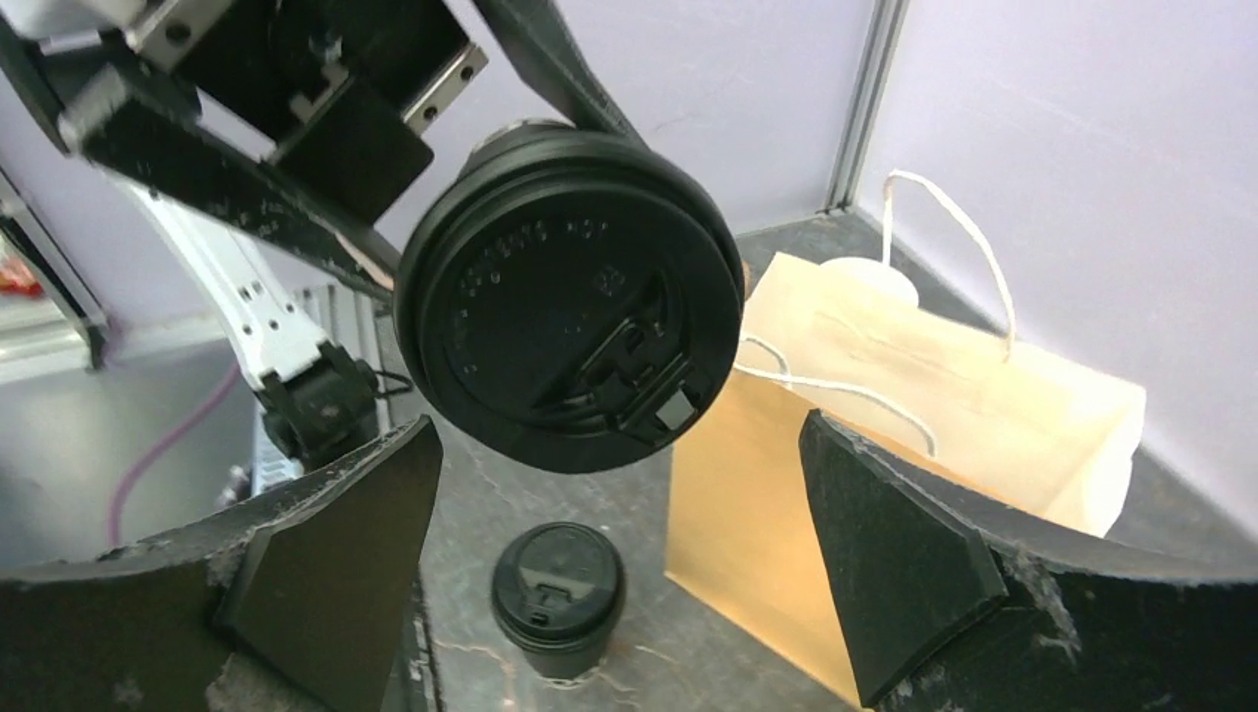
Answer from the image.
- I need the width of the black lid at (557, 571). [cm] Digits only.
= 8.3
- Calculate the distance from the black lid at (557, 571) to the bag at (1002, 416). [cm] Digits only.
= 29.3
